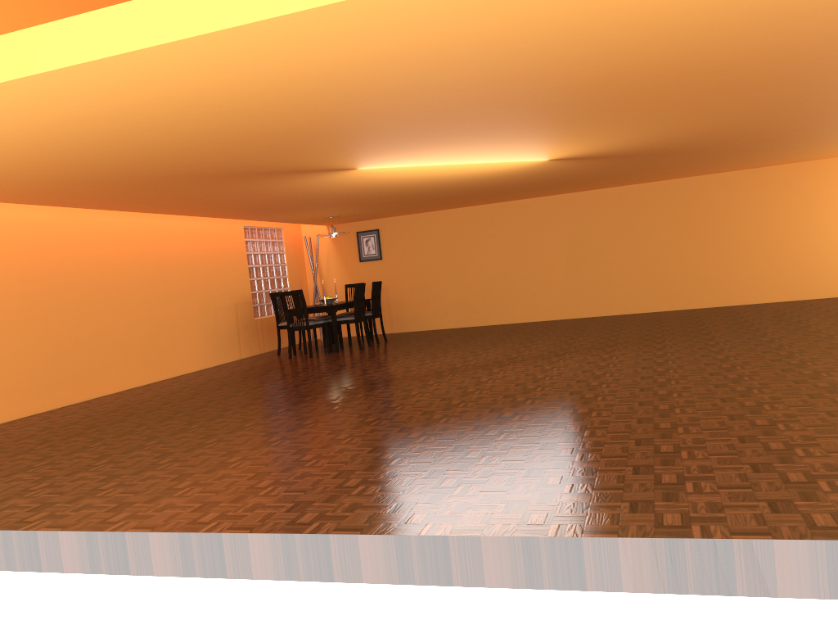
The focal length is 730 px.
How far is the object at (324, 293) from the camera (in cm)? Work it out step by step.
Endpoints: (322, 278), (325, 304)
Physical size: about 32.5 cm
Size in the image = sqrt((325 - 322)^2 + (304 - 278)^2) = 26 px
Distance = focal length * physical size / size in the image = 730 * 32.5 / 26 = 912.5 cm
